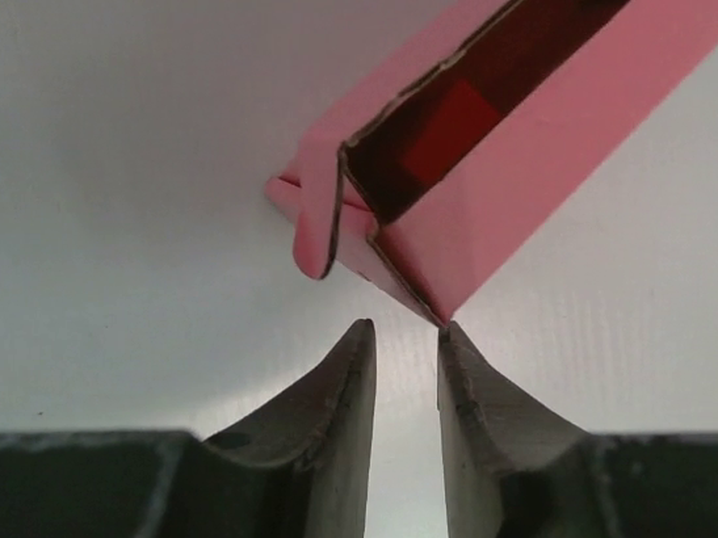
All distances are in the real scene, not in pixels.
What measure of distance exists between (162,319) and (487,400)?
0.11 metres

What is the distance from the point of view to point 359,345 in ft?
0.40

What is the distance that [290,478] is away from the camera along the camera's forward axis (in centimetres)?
4.6

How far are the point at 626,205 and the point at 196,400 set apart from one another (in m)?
0.17

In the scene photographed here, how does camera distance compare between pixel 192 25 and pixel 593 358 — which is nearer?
pixel 192 25

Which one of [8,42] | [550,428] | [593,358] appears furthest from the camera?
[593,358]

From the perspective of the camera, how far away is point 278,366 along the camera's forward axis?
0.18 metres

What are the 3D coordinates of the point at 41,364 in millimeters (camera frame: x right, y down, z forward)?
(-84, 25, 157)

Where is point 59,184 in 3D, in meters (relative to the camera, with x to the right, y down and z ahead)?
(-0.076, -0.022, 0.152)

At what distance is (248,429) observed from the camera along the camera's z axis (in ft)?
0.27

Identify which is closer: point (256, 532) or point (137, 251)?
point (256, 532)

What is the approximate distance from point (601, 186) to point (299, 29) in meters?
0.12

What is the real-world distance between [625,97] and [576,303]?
0.12 metres

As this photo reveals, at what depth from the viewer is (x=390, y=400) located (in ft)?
0.62

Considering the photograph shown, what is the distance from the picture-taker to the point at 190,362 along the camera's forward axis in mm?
169

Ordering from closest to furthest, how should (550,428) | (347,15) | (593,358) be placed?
(550,428), (347,15), (593,358)

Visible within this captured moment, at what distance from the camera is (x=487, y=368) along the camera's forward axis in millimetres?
107

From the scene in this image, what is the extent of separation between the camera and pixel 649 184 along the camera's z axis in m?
0.21

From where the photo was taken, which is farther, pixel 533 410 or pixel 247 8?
pixel 247 8

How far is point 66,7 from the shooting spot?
0.15 metres

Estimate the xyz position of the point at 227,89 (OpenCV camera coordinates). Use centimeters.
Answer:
(-3.6, -5.0, 16.0)

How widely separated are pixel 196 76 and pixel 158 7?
0.063 feet

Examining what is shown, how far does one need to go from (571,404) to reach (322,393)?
152 millimetres
